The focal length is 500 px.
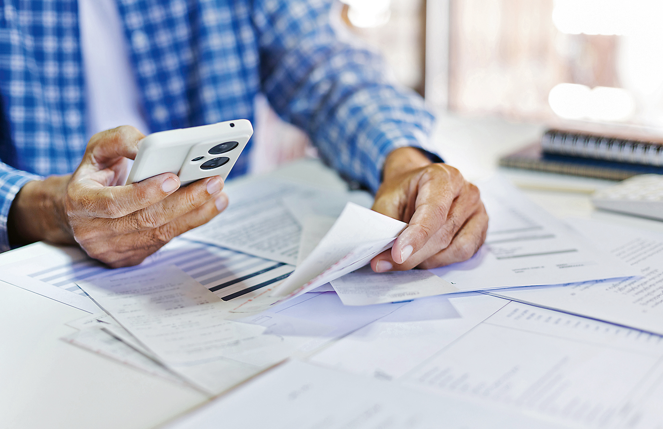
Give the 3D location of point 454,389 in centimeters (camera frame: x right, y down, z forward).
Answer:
(9, 12, 35)

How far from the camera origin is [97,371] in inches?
15.5

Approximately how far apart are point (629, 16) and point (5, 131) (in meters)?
3.45

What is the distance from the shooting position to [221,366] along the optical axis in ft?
1.27

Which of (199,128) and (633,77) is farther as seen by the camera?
(633,77)

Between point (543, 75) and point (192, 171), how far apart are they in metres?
3.51

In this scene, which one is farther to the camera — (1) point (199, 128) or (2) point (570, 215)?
(2) point (570, 215)

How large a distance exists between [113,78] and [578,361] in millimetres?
978

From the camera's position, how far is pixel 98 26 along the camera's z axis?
1.00 metres

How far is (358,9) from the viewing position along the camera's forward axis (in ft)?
11.4

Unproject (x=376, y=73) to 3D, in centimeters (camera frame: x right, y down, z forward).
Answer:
(9, -28, 100)

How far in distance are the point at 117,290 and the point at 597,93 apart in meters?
3.58

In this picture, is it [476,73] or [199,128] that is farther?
[476,73]

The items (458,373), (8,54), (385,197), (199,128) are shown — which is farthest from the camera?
(8,54)

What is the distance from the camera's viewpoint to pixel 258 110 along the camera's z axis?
59.9 inches

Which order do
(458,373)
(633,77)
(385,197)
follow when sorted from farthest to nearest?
1. (633,77)
2. (385,197)
3. (458,373)

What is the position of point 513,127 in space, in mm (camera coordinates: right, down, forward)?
(431, -207, 1184)

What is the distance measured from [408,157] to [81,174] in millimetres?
429

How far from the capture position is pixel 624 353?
0.38m

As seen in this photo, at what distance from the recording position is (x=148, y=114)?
102 centimetres

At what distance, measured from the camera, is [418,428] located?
12.3 inches

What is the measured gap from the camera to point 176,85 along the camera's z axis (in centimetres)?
103

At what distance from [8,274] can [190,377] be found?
33cm
